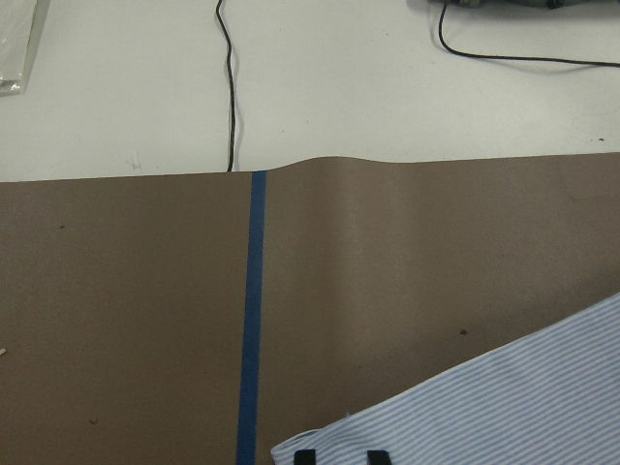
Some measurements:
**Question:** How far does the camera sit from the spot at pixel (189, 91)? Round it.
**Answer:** It's about 49 centimeters away.

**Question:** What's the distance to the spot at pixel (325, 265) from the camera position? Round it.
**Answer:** It's roughly 28 centimeters from the lens.

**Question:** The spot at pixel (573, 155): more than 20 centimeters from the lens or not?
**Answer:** Yes.

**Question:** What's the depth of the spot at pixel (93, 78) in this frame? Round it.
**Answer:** Looks like 51 centimeters.

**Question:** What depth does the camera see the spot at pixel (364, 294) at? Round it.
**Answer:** Roughly 27 centimeters.

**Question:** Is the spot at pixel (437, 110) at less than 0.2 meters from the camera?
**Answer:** No.

